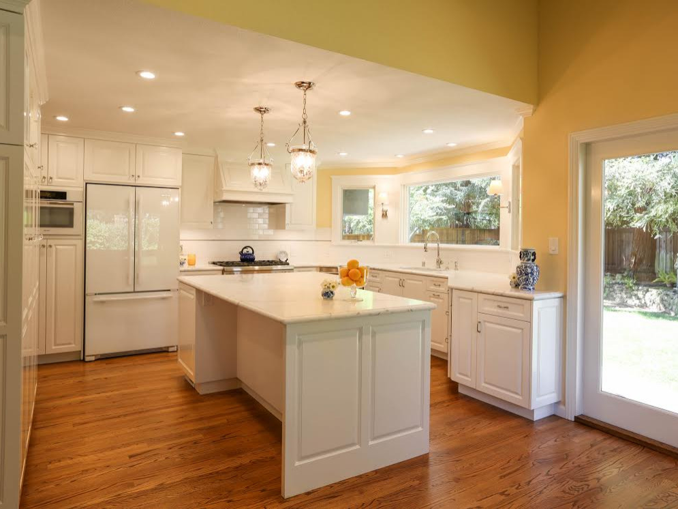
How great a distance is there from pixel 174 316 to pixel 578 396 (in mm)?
4015

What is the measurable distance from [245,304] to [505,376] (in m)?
2.01

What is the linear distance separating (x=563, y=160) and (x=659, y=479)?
2.16 m

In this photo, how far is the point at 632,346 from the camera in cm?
321

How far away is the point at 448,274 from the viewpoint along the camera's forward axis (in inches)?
197

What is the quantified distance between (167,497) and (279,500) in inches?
22.4

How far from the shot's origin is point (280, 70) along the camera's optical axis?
3194mm

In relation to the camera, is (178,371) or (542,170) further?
(178,371)

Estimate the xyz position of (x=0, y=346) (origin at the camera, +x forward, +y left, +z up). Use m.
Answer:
(2.19, 1.50, -0.41)

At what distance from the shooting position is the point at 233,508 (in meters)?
2.37

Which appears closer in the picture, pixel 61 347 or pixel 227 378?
pixel 227 378

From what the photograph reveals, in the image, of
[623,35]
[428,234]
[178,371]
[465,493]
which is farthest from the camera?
[428,234]

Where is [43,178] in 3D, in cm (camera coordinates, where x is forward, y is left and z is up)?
(473, 284, 73)

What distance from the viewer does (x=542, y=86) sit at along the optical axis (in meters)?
3.77

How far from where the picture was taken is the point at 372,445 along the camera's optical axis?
8.95 feet

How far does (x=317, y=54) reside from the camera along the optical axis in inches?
115

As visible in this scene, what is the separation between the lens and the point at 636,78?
311 centimetres

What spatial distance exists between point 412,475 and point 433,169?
4130 millimetres

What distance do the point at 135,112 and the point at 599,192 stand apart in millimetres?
3785

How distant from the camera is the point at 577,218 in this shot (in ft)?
11.4

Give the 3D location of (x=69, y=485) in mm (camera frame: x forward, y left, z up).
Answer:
(2594, 1419, -1217)

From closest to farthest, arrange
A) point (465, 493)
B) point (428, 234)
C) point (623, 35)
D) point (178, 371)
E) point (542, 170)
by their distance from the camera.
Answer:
point (465, 493)
point (623, 35)
point (542, 170)
point (178, 371)
point (428, 234)
